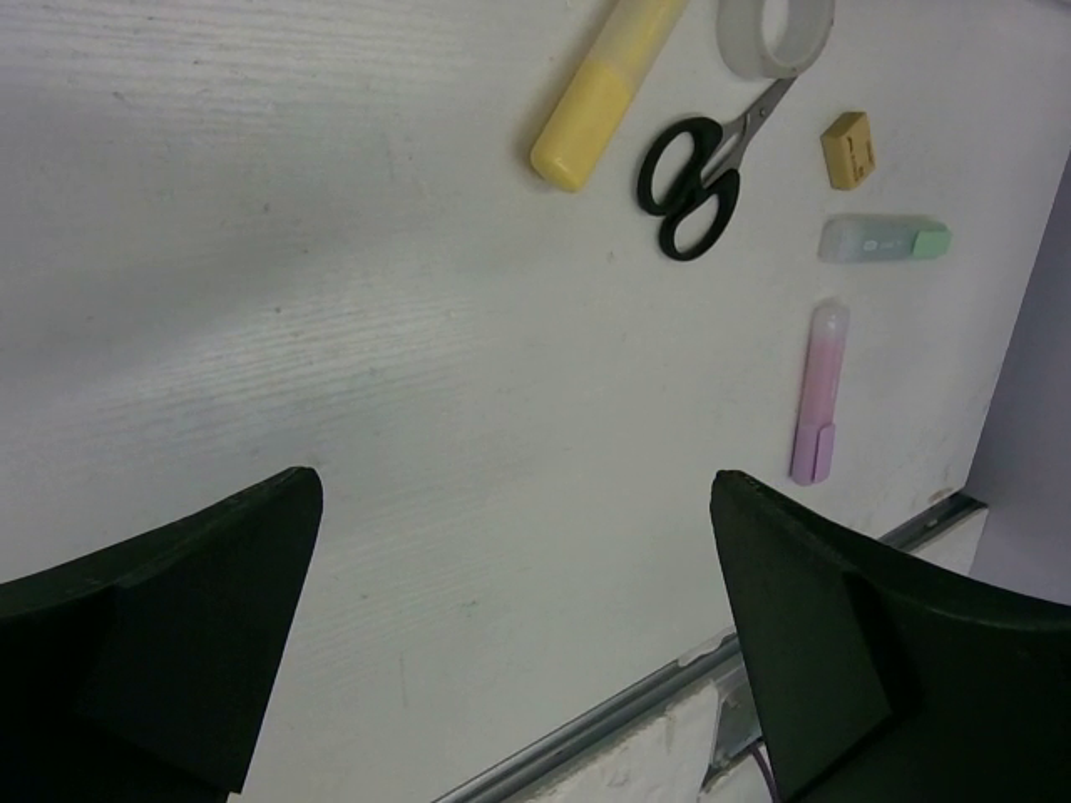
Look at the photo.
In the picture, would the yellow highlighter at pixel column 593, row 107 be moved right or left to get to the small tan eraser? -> right
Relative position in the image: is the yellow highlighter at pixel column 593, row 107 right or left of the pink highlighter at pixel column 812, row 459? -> left
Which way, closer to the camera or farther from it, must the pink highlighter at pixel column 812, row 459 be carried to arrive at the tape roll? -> closer
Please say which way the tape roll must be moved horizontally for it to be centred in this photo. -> left
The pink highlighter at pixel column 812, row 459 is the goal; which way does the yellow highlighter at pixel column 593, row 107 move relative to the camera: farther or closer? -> farther
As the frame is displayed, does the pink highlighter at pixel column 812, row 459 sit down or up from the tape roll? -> down
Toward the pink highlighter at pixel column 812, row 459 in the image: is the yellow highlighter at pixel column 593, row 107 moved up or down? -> down
